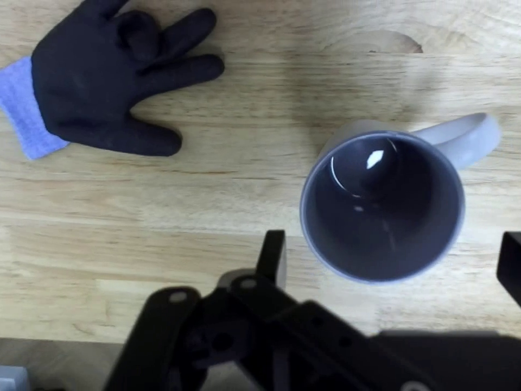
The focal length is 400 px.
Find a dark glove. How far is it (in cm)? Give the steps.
Position in the image: (89, 81)
Edges: (32, 67), (197, 84)
Span in pixels = sqrt((197 - 32)^2 + (84 - 67)^2) = 166 px
True span ≈ 12.5 cm
Distance from the camera = focal length * true span / span in pixels = 400 * 12.5 / 166 = 30.1 cm
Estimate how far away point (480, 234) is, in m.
0.340
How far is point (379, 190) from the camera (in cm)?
30.4
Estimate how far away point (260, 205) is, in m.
0.341
